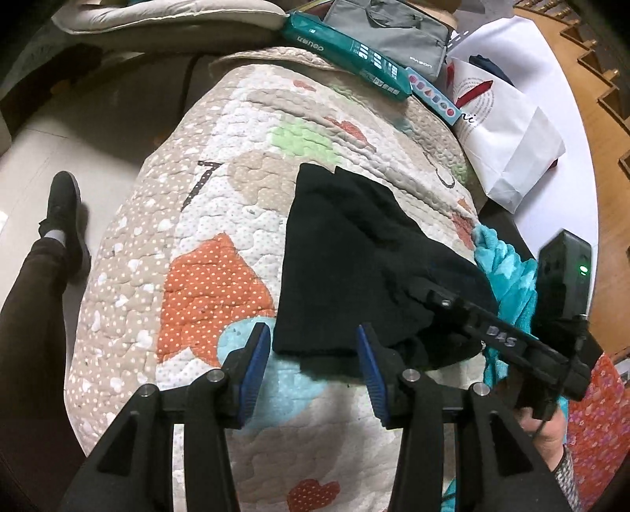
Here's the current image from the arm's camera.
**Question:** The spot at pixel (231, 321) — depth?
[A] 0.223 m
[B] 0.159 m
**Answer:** B

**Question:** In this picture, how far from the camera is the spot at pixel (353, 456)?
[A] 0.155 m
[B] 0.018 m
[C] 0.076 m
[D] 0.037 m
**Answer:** A

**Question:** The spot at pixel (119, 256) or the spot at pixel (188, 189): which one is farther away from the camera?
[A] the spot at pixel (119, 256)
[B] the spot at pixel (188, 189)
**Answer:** B

